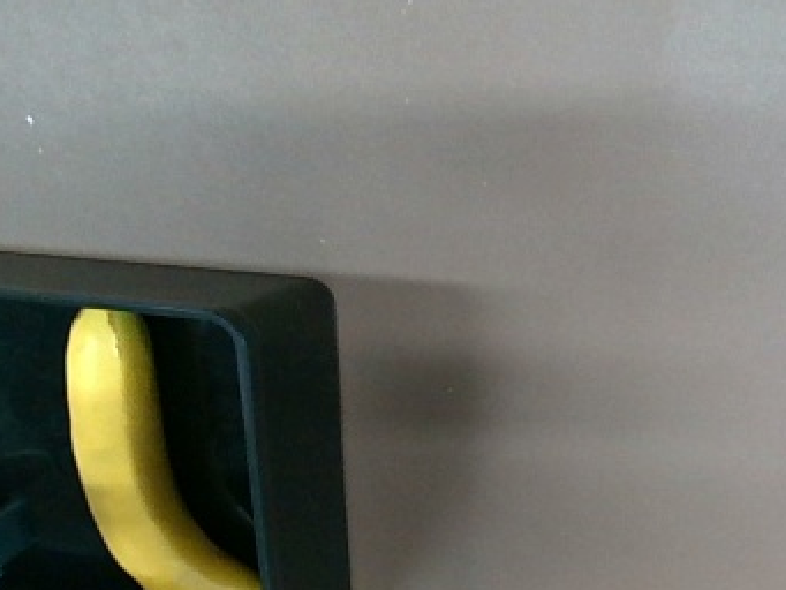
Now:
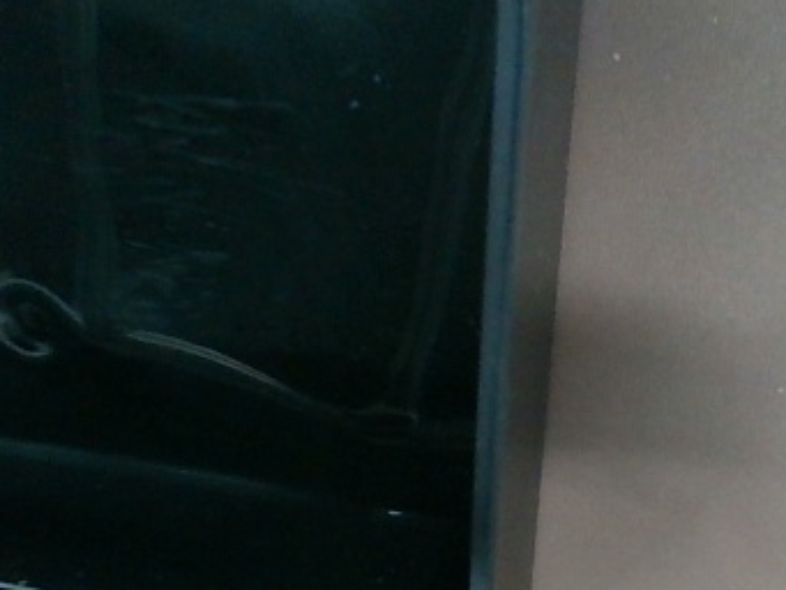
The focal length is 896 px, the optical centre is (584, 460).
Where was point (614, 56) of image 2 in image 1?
[322, 241]
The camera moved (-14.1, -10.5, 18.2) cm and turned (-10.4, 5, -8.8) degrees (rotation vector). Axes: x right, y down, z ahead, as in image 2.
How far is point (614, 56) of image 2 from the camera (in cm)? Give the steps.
In image 1: (322, 241)
Lens distortion: small
Corrected for the turn = (322, 241) rotated by (10.4, -5, 8.8) degrees = (267, 0)
Shift in x = 267 − 614 = -347 px
Pixels from centre = 267 − 584 = -317 px
Depth = (focal length × move right − pixels from centre × move ahead) / shift = (896 × (-14.1) − (-317) × 18.2) / (-347) = (-12633.6 − (-5769.4)) / (-347) = -6864.2 / (-347) = 19.8 cm
